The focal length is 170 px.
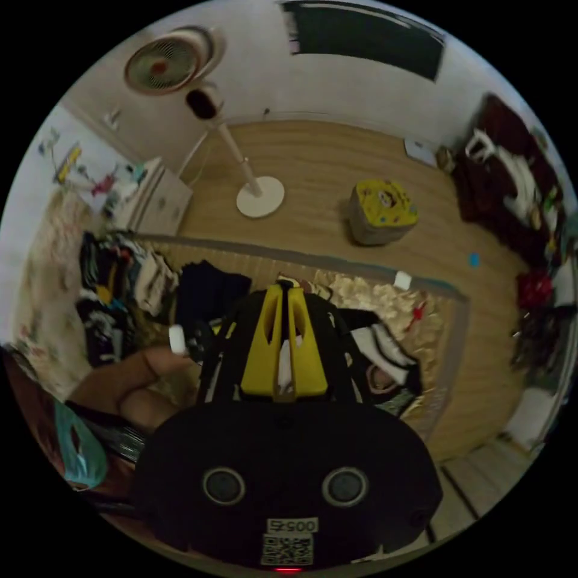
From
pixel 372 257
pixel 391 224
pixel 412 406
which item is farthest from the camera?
pixel 372 257

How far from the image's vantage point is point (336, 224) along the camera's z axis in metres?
1.101

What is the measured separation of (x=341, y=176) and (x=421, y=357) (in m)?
1.346

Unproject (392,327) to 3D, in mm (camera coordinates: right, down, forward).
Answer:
(366, 129, 532)

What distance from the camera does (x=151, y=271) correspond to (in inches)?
23.32

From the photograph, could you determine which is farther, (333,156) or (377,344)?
(333,156)

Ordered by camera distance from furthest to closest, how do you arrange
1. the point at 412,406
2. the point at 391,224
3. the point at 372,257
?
1. the point at 372,257
2. the point at 391,224
3. the point at 412,406

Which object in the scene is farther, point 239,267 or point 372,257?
point 372,257

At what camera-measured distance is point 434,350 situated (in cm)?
48.7

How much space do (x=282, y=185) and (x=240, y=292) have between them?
3.304ft

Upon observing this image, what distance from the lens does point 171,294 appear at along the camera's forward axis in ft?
2.130

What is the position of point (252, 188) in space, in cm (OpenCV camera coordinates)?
(-27.8, -74.5, 106.9)

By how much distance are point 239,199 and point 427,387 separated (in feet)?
5.350

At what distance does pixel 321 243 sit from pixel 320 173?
2.126ft

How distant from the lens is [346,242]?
107.8cm

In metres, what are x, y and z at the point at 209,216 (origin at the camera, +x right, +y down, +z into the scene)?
(-0.685, -0.631, 1.246)

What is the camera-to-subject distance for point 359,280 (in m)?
0.566

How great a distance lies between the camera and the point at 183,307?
0.590 m

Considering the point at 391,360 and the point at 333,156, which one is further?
the point at 333,156

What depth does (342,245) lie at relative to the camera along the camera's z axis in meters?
1.078

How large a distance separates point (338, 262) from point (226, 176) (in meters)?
1.420

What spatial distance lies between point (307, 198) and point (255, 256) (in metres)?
0.811

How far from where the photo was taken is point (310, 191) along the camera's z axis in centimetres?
115.8
